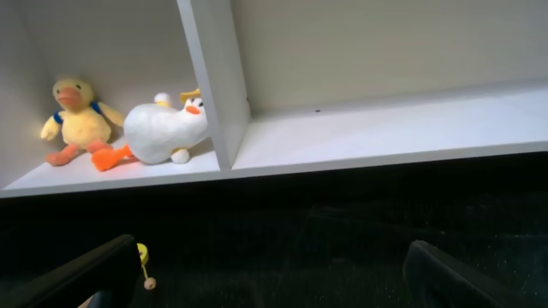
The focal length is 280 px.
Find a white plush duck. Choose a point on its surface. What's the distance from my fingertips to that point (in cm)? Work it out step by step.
Where the fingertips would meet: pixel (273, 242), depth: about 9.9 cm
White plush duck: pixel (164, 129), depth: about 33.0 cm
Ahead = object depth - fingertip depth = 33.0 - 9.9 = 23.1 cm
Right of the fingertips: about -12.7 cm
Down from the fingertips: about -6.3 cm
Distance = sqrt(ahead^2 + right^2 + down^2) = sqrt(23.1^2 + (-12.7)^2 + (-6.3)^2) = 27.1 cm
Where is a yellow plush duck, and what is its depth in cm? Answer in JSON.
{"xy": [79, 121], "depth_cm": 41.4}
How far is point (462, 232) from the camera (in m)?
0.303
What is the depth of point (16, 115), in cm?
39.3
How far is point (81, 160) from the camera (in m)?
0.407
